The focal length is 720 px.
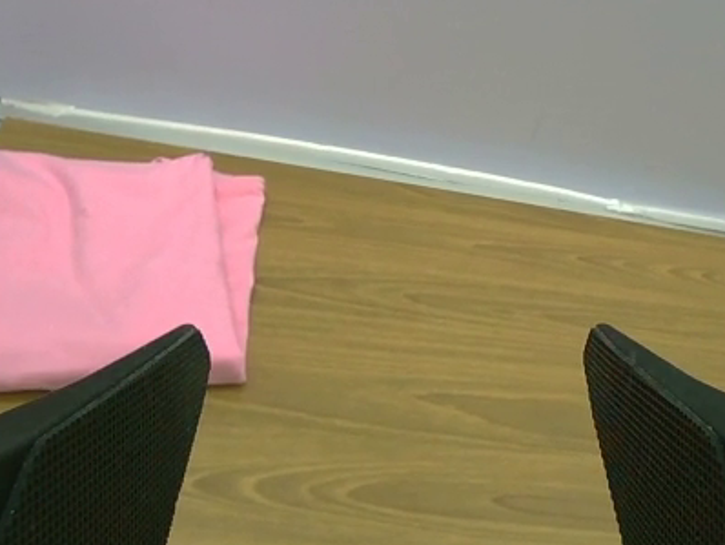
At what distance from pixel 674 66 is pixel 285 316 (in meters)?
0.40

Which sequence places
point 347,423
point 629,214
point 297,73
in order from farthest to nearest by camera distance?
point 629,214
point 297,73
point 347,423

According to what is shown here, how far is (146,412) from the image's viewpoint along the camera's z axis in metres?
0.12

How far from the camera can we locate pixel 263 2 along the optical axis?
590 millimetres

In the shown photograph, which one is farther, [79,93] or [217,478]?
[79,93]

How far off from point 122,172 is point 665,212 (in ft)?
1.70

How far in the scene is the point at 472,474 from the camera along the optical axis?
1.545ft

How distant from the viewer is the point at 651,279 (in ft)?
2.08

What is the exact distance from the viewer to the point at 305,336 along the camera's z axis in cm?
52.5

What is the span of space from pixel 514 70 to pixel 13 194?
0.41 m

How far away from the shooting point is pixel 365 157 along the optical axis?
68.2 centimetres

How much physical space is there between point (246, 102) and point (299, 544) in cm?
39.9

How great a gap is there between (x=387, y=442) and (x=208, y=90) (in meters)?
0.36

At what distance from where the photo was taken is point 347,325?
538 millimetres

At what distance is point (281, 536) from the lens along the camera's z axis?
42.5cm

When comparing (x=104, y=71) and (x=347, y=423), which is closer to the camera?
(x=347, y=423)

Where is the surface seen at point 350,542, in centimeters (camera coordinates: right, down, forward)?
(-0.6, 16.0, 42.9)

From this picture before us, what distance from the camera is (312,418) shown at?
481 mm

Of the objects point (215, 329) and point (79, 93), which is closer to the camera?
point (215, 329)

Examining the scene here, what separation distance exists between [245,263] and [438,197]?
20.2cm

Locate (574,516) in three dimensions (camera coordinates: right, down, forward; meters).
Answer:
(0.140, 0.161, 0.462)

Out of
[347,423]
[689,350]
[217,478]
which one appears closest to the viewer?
[217,478]

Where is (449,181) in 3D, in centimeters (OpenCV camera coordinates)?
(8.4, -8.8, 68.3)
